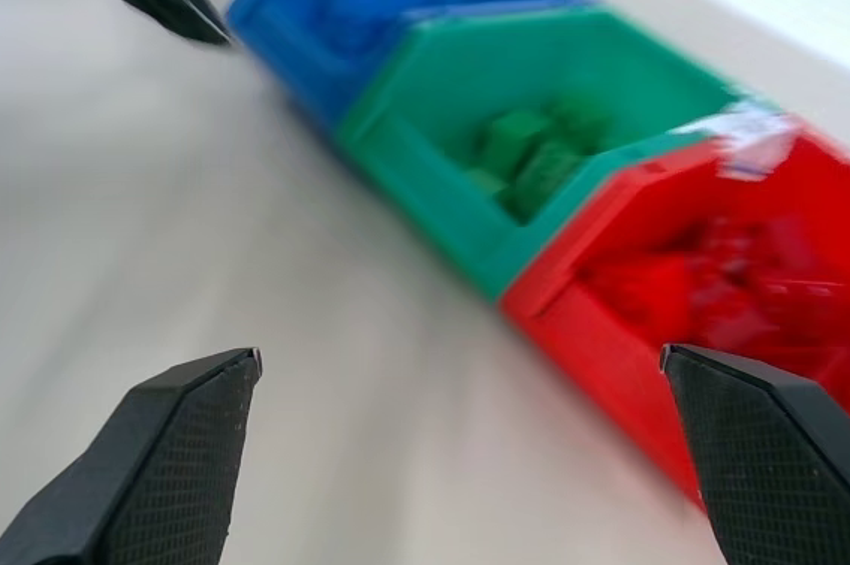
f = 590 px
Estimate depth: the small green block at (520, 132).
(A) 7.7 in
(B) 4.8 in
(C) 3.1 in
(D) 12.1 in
(D) 12.1 in

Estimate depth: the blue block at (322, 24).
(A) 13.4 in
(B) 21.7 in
(A) 13.4 in

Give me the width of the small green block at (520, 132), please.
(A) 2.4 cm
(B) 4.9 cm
(A) 2.4 cm

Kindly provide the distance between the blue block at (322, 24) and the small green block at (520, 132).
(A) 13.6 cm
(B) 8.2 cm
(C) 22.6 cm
(A) 13.6 cm

